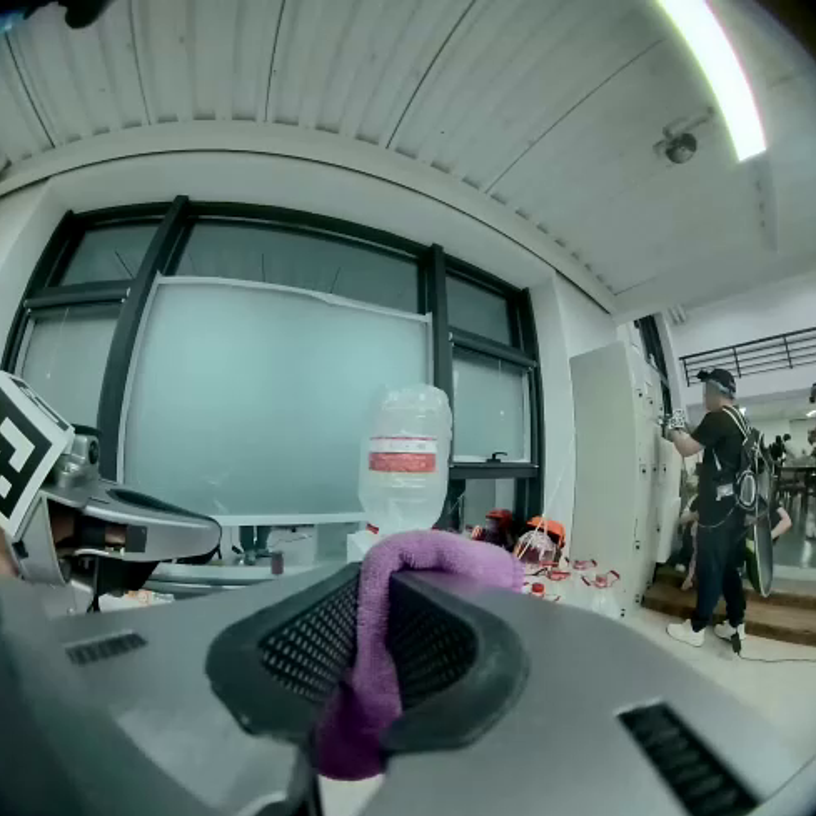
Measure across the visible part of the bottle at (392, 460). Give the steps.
True size ≈ 25.2 cm
Edge pixels: (360, 458), (447, 465)
Apparent size = √((447 - 360)² + (465 - 458)²) = 87 px
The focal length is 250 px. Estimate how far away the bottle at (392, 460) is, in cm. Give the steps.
Distance from the camera = focal length × true size / apparent size = 250 × 25.2 / 87 = 72.4 cm
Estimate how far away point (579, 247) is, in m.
1.512
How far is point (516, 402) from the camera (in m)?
1.732
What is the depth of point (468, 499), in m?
1.905
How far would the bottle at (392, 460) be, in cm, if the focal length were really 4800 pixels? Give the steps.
Distance from the camera = focal length × true size / apparent size = 4800 × 25.2 / 87 = 1390.3 cm
